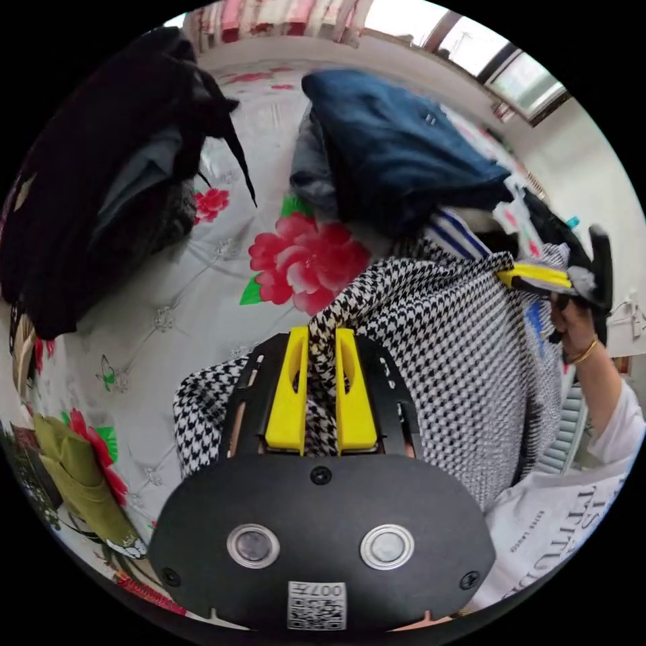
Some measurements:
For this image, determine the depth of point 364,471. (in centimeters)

5 cm

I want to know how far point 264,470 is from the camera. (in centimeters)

5 cm

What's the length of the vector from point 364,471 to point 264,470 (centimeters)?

3 cm

